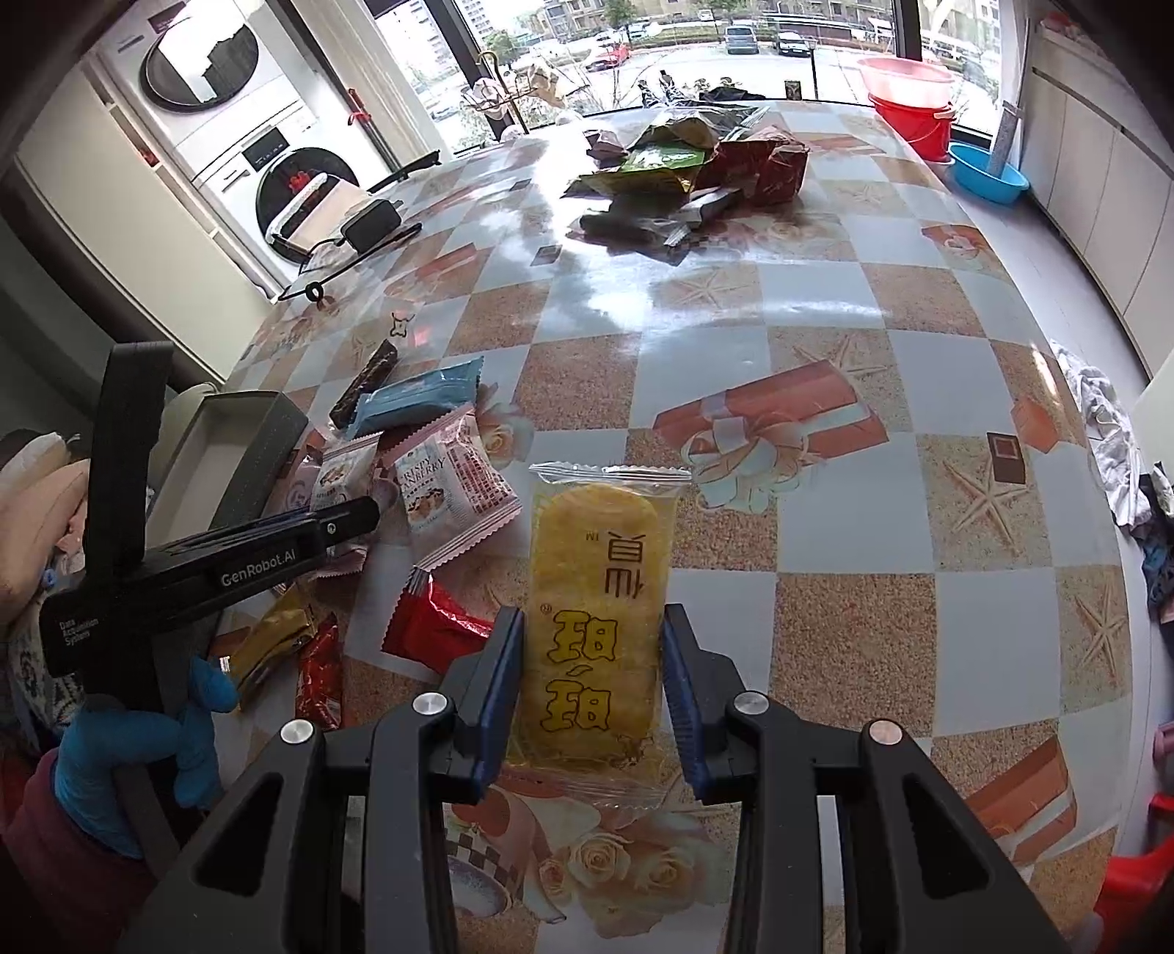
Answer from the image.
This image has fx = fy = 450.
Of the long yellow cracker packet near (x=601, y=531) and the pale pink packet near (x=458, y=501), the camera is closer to the long yellow cracker packet.
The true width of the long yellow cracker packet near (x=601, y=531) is 3.2 cm.
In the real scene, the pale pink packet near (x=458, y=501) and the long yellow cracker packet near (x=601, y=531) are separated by 10.5 cm, point to point.
